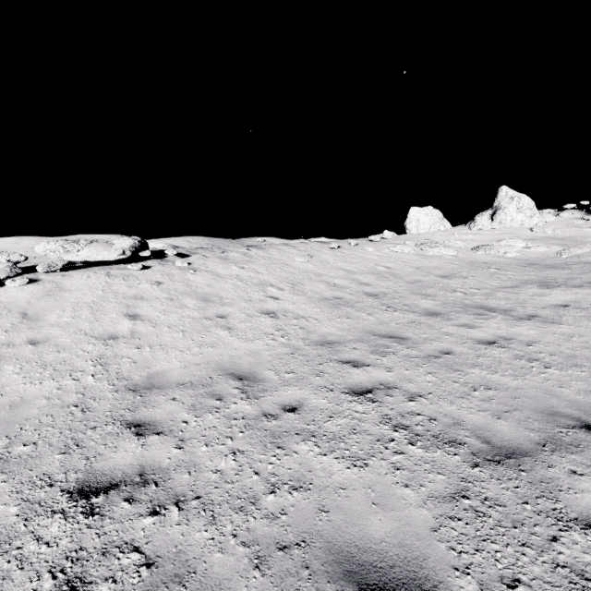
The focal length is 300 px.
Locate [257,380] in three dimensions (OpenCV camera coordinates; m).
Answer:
(-0.75, 1.68, 5.80)

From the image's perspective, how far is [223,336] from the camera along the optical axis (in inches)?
295

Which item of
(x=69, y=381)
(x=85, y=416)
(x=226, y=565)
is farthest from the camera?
(x=69, y=381)

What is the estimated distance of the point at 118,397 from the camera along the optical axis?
521 cm

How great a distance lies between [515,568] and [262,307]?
295 inches

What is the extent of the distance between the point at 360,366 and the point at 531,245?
1517 centimetres

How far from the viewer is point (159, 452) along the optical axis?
407 cm

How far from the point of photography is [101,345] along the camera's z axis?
6.64 meters

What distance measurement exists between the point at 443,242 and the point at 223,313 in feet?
49.2

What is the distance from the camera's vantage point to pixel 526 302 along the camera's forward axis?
9.85m

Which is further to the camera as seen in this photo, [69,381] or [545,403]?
[69,381]

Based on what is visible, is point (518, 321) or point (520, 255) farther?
point (520, 255)

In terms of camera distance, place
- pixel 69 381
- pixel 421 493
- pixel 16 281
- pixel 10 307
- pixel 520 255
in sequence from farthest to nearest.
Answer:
1. pixel 520 255
2. pixel 16 281
3. pixel 10 307
4. pixel 69 381
5. pixel 421 493

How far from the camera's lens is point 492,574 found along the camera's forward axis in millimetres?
2645

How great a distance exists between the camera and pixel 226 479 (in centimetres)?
370

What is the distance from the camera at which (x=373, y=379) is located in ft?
19.2

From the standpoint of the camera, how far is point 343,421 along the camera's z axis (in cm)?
469

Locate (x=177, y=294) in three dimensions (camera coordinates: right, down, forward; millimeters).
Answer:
(-3798, -45, 9531)

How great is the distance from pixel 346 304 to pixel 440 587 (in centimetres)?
773

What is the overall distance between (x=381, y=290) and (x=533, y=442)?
7.47 m

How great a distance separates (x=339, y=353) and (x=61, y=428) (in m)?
5.22

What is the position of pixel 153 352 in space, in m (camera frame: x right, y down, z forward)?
(-3.19, 1.28, 6.64)

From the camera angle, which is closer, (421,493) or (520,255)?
(421,493)
